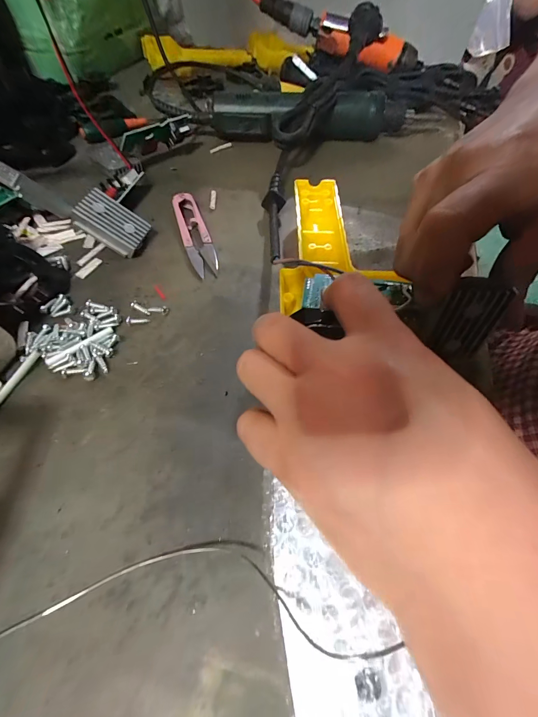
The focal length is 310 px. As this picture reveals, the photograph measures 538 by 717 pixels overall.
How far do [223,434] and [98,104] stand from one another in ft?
1.51

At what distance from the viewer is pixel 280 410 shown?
0.12 metres

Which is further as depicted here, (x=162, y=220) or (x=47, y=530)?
(x=162, y=220)

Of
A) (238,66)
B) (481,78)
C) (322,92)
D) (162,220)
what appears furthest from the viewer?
(481,78)

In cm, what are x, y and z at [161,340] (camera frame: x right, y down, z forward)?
(-6.8, -1.1, 19.5)

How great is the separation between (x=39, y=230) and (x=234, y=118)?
22.5 cm

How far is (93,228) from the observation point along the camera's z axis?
22.1cm

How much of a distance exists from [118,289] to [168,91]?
0.38 metres

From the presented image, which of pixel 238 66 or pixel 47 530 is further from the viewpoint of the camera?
pixel 238 66

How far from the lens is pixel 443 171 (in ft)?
0.48

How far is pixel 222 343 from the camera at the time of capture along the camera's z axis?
0.19m

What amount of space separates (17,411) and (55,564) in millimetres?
82

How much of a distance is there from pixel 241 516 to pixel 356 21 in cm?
44.6

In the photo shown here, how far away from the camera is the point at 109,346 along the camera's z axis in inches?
7.35

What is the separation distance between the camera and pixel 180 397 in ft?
0.56

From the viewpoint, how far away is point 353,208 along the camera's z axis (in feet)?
0.90

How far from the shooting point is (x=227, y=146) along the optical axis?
341 millimetres

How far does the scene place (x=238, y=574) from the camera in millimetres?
126

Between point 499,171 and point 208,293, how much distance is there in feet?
0.55

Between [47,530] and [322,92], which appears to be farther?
[322,92]

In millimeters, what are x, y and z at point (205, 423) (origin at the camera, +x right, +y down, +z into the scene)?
(-34, 34, 163)

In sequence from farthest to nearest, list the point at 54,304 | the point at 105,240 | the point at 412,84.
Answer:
the point at 412,84, the point at 105,240, the point at 54,304

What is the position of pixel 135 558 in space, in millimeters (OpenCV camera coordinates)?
(-56, 85, 131)
